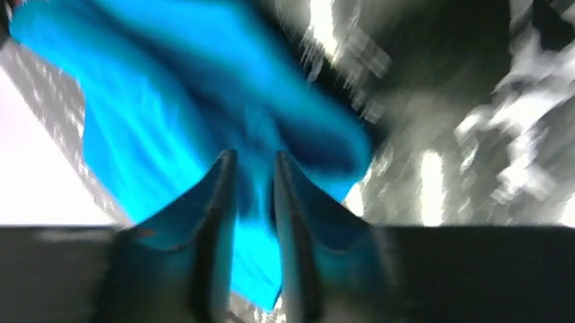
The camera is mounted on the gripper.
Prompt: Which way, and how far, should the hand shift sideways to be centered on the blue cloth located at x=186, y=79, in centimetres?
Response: From here, 3.5 centimetres to the left.

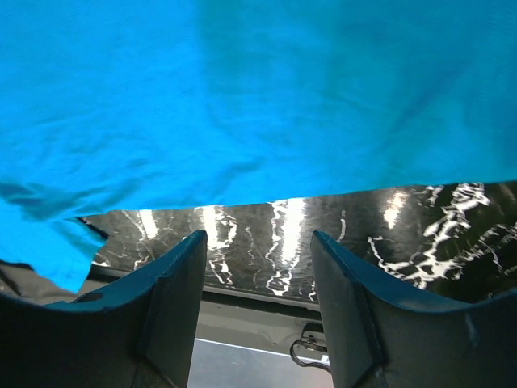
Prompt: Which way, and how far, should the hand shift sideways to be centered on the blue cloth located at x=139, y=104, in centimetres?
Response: From here, 7.8 centimetres to the left.

